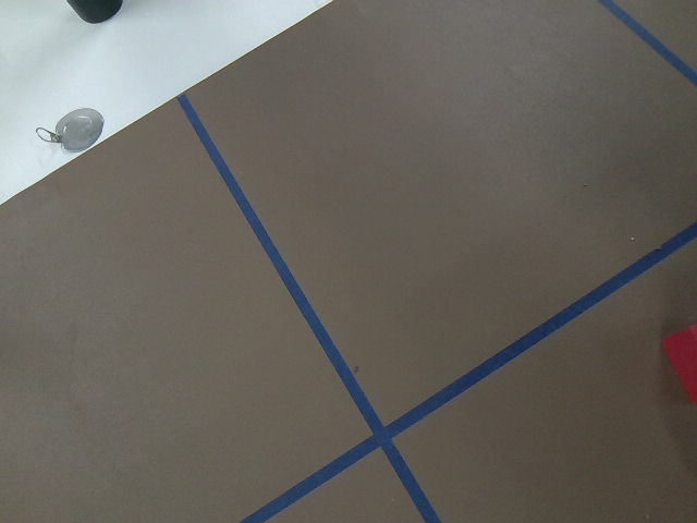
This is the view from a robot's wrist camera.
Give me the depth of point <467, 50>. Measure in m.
~0.497 m
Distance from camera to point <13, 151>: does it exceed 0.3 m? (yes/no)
yes
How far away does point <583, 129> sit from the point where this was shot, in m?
~0.452 m
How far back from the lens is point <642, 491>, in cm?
~35.9 cm
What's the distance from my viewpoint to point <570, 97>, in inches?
~18.3 in
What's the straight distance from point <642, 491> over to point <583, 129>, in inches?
~11.7 in
